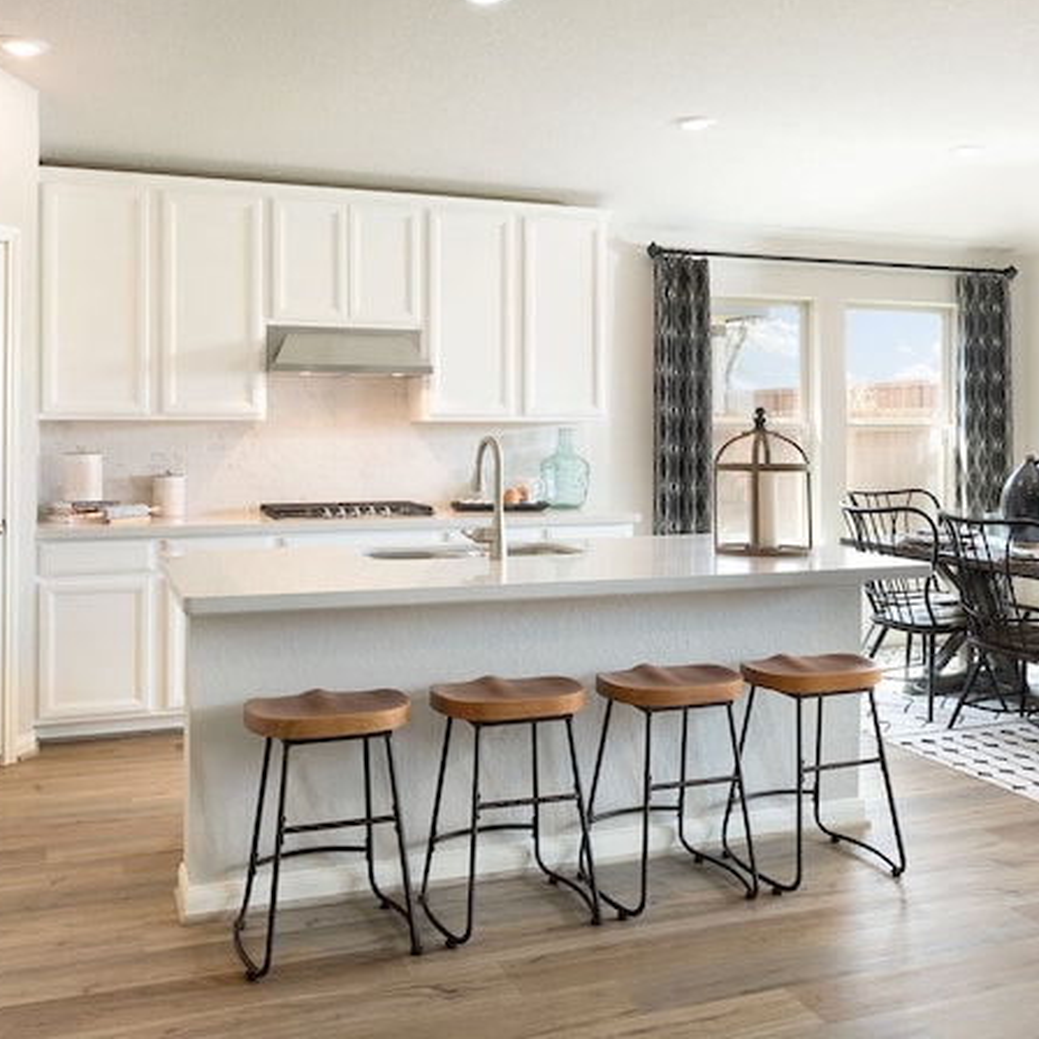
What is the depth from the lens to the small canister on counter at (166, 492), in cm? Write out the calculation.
Edges: (168, 471), (168, 518)
Actual size parallel to the image plane ≈ 21.4 cm
Apparent size = 518 − 471 = 47 px
Focal length ≈ 1220 px
Distance = focal length × actual size / apparent size = 1220 × 21.4 / 47 = 555.5 cm
